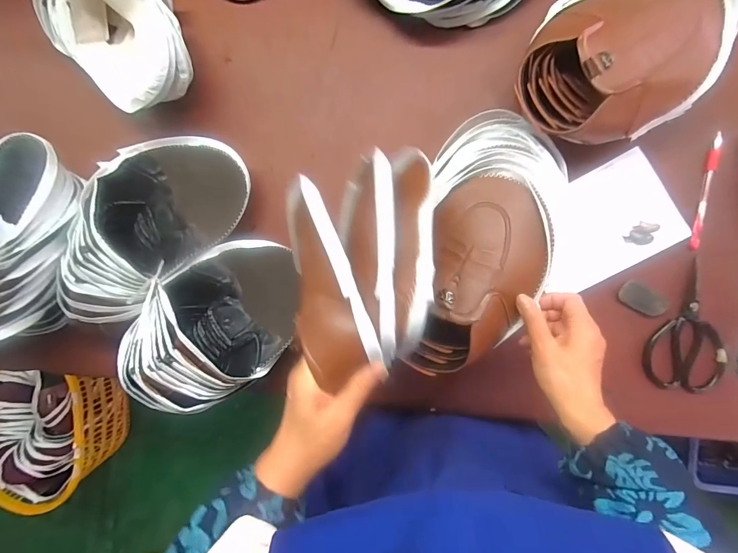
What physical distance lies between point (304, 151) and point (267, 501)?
51.3 cm

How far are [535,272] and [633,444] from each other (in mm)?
184

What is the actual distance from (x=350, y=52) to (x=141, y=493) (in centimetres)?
202.6

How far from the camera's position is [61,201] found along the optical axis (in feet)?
1.905

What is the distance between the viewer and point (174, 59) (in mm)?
553

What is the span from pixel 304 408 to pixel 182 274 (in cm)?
33.6

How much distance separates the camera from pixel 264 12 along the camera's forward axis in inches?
24.04

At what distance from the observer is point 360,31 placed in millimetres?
587

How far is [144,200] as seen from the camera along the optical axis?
60.2cm

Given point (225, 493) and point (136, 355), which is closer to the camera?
point (225, 493)

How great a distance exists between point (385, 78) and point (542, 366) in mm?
499

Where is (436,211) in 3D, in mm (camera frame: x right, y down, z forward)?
(84, -81, 457)

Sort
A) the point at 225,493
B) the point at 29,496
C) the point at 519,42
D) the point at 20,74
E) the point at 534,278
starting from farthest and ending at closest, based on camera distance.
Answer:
the point at 29,496 > the point at 20,74 > the point at 519,42 > the point at 534,278 > the point at 225,493

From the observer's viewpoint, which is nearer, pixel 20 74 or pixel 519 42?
pixel 519 42

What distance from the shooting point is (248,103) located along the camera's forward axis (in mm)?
633

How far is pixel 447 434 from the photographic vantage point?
1.611 feet

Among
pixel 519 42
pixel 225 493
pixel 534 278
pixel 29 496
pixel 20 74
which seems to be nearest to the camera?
pixel 225 493

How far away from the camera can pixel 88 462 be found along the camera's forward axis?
135.6 cm

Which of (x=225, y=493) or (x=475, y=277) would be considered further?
(x=475, y=277)

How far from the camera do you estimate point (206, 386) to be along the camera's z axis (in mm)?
542

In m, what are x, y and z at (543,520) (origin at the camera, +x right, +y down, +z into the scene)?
(0.100, 0.139, 0.209)

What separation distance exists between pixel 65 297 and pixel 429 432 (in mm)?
584

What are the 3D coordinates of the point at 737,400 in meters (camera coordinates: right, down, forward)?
(0.523, 0.176, 0.521)
